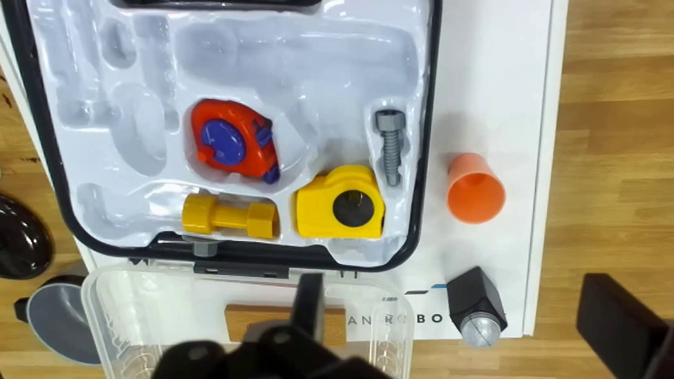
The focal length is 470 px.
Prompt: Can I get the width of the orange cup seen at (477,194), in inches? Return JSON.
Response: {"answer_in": 1.6}

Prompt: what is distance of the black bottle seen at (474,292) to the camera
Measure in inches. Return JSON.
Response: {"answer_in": 15.3}

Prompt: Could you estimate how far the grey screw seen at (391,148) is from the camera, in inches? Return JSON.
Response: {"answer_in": 12.4}

